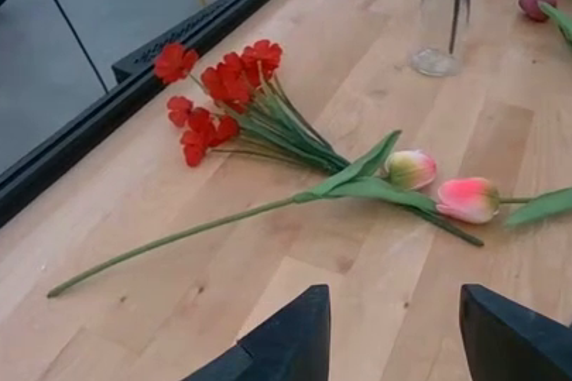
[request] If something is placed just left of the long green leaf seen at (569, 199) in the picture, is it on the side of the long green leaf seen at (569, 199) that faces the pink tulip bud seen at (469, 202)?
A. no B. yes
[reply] B
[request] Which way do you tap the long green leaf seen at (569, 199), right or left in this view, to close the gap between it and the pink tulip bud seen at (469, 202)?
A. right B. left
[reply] B
